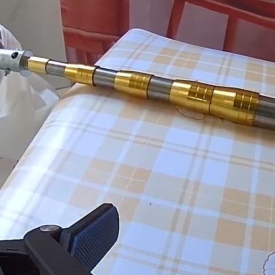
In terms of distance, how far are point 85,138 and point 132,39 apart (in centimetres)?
20.0

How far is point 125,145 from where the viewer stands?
0.290 m

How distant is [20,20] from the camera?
103.2 centimetres

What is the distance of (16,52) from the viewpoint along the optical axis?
370 millimetres

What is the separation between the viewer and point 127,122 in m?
0.312

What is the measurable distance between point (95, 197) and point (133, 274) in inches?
2.64

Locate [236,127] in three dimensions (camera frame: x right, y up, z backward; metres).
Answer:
(0.088, 0.009, -0.304)

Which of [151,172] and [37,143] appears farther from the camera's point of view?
[37,143]

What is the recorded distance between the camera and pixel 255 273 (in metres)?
0.200

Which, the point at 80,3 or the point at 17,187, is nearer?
the point at 17,187

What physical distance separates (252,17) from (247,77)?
352mm

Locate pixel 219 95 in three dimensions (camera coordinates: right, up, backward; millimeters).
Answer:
(71, 36, -300)

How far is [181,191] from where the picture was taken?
25.3 cm

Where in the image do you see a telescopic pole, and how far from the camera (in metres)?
(213, 102), 0.302 metres

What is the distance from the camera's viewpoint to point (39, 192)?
254 millimetres

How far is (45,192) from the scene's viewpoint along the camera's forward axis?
0.254m

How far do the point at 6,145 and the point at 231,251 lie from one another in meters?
0.362

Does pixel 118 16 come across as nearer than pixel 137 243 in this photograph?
No

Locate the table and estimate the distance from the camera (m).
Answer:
(174, 183), 0.258 m
